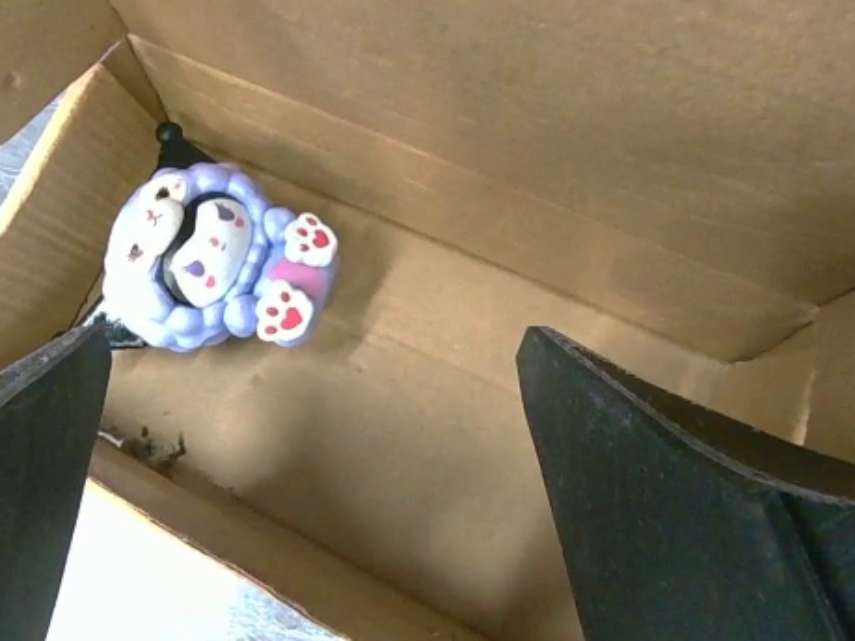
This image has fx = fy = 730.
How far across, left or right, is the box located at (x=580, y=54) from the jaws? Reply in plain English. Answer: Roughly 1.6 inches to the right for the box.
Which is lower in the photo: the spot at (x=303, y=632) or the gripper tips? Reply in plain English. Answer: In the photo, the spot at (x=303, y=632) appears lower than the gripper tips.
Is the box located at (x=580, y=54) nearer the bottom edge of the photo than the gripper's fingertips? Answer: No.
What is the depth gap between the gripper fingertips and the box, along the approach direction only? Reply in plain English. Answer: 0.4 inches forward.
